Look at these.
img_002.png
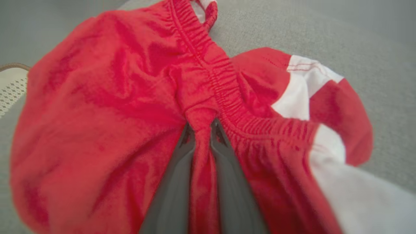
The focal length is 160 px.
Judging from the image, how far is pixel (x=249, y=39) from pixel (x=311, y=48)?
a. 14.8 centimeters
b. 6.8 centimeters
b

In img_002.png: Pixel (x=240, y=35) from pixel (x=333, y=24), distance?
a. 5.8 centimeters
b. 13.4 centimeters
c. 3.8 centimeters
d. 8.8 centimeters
b

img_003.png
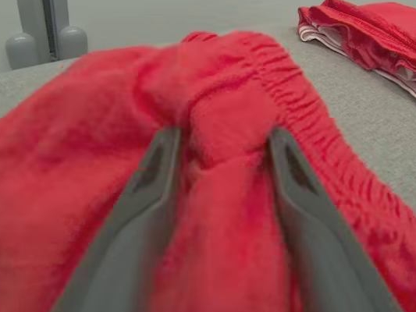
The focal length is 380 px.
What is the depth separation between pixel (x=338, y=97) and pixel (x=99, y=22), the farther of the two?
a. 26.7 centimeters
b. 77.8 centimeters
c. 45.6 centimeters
a

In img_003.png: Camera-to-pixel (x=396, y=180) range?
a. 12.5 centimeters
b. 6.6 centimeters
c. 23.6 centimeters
c

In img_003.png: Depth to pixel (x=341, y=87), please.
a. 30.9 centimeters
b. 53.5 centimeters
a

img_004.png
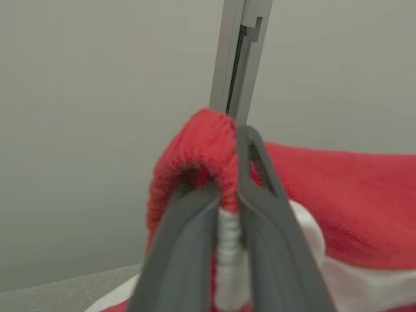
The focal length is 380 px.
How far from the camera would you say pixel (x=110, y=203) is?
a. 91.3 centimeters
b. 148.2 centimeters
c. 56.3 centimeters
c

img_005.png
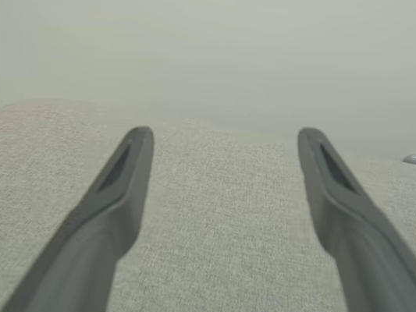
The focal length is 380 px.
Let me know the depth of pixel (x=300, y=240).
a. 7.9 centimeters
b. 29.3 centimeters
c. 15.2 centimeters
b

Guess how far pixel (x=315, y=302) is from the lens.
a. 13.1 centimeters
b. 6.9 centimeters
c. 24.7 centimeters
c

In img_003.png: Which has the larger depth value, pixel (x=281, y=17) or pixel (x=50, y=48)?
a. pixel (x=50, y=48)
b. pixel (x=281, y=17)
b

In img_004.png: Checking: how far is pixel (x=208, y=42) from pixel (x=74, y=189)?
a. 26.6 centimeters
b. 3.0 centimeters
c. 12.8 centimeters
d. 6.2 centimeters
a

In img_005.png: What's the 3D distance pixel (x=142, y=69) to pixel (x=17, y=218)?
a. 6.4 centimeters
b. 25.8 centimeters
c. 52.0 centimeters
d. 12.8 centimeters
c

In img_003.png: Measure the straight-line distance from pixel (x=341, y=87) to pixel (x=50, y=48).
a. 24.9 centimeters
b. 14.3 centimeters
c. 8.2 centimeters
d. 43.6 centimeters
d

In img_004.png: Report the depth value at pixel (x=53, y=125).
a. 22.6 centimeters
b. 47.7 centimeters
b

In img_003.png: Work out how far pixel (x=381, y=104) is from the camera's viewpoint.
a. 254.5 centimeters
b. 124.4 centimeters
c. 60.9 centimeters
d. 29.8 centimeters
d

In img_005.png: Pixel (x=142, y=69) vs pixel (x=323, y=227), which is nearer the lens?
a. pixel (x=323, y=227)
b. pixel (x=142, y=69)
a

